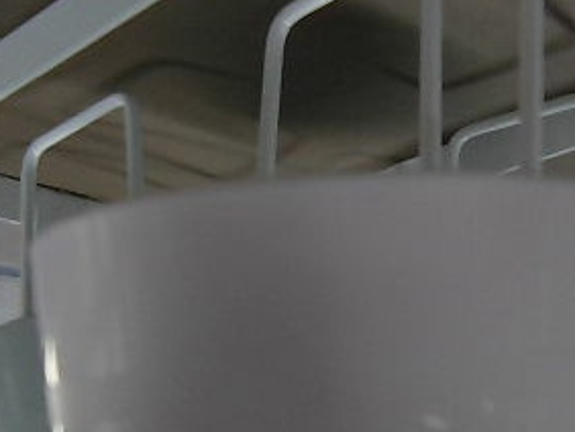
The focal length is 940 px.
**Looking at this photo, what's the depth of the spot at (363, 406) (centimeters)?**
9.3

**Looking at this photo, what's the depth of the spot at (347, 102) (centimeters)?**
25.3

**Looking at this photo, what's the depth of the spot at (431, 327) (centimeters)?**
9.4

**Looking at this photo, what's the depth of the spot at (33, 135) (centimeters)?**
27.1

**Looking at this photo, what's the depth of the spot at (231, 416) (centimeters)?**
9.6

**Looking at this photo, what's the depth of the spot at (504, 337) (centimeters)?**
9.5

